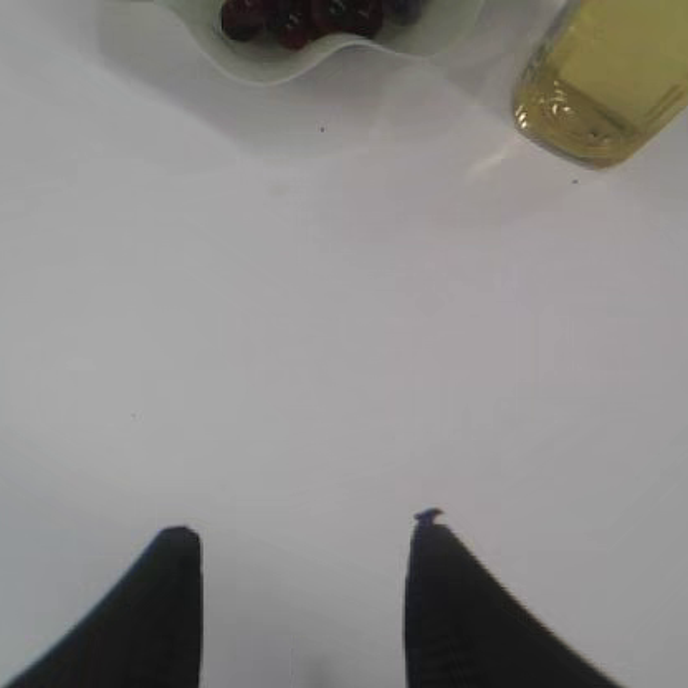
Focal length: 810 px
Operator: Operator check: the bottle left or right of TCP?
Robot: Right
Operator: Still short of the bottle after the jaws advance 10 centimetres straight ahead? Write 1 for yes and 0 for no.
Robot: 1
Operator: How far is the bottle displaced vertically from the end effector's aim, in the end effector frame, in centimeters?
Robot: Up: 6.9 centimetres
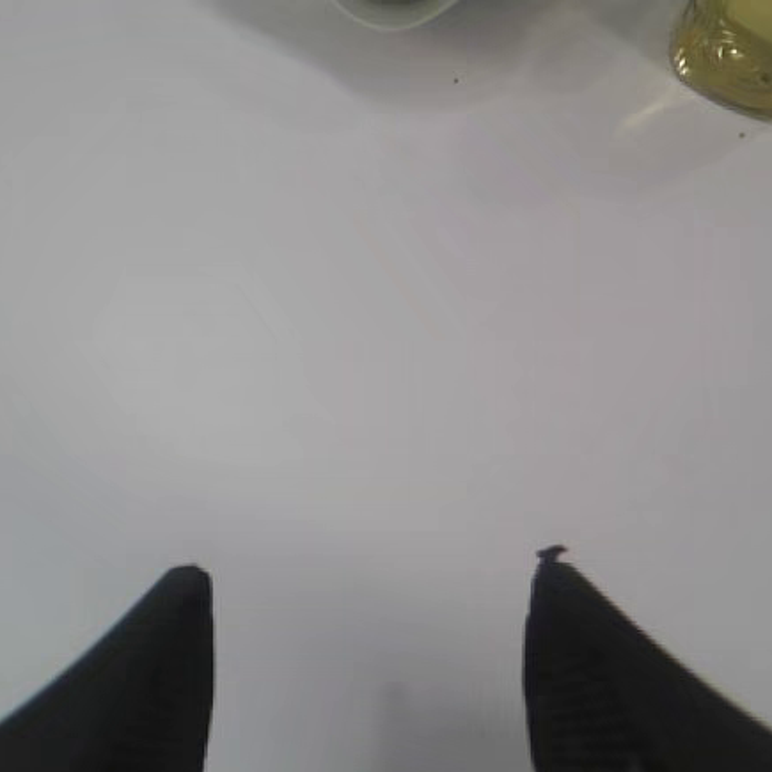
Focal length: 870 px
Operator: Operator check: the bottle left or right of TCP?
Robot: Right
Operator: Still short of the bottle after the jaws advance 20 centimetres straight ahead? Write 1 for yes and 0 for no.
Robot: 1
Operator: How far is the bottle displaced vertically from the end effector's aim, in the end effector frame, in centimeters?
Robot: Up: 7.3 centimetres
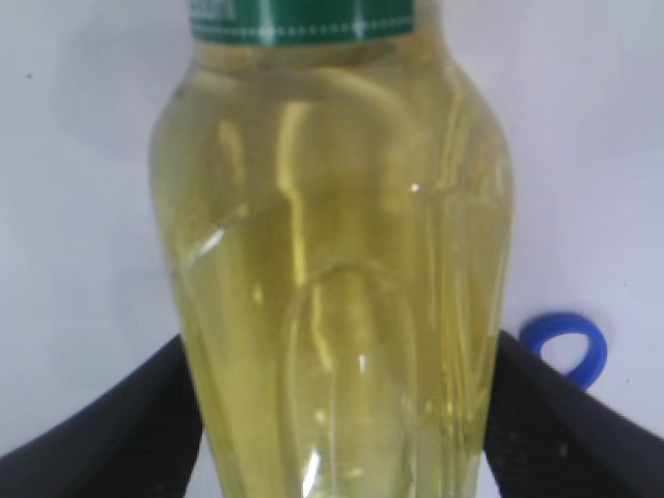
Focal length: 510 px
Operator: Operator check: the blue scissors left or right of TCP?
Robot: Right
Operator: Still short of the blue scissors after the jaws advance 1.8 centimetres straight ahead? Write 1 for yes and 0 for no.
Robot: 1
